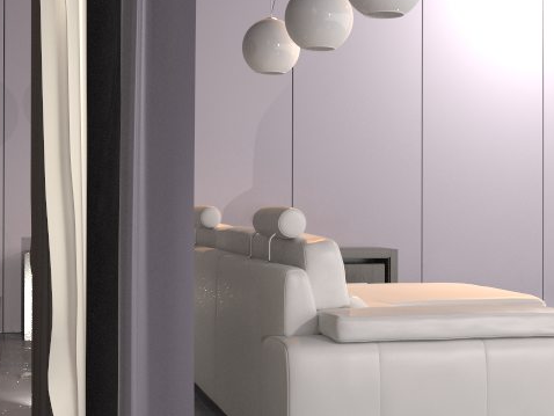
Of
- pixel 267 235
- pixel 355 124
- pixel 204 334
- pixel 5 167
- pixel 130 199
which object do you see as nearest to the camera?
pixel 130 199

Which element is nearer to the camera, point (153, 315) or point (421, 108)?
point (153, 315)

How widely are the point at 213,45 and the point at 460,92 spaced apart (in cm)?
191

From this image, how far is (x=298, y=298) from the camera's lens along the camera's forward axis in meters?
3.21

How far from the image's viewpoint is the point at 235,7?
729 centimetres

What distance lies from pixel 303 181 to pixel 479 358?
14.2 ft

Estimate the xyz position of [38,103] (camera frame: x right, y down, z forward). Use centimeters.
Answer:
(-47, -21, 204)

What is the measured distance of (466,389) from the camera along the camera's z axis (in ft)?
10.3

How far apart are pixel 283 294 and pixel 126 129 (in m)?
1.88

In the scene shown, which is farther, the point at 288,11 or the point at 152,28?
the point at 288,11

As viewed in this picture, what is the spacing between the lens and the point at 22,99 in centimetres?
693

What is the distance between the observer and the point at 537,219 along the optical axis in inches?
310

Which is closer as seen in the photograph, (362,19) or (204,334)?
(204,334)

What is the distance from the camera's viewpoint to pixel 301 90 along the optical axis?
7.41 metres

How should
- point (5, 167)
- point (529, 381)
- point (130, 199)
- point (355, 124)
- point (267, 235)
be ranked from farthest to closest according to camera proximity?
1. point (355, 124)
2. point (5, 167)
3. point (267, 235)
4. point (529, 381)
5. point (130, 199)

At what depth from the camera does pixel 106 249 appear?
1767mm

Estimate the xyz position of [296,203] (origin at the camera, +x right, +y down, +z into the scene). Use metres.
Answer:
(0.14, -0.03, 7.40)

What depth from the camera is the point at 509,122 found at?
7.80 metres

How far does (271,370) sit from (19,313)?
4144mm

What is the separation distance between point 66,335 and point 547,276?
7337 mm

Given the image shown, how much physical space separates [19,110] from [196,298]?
9.75ft

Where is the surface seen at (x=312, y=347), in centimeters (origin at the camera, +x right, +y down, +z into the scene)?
(11, 41, 306)

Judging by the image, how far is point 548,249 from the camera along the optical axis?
25.9ft
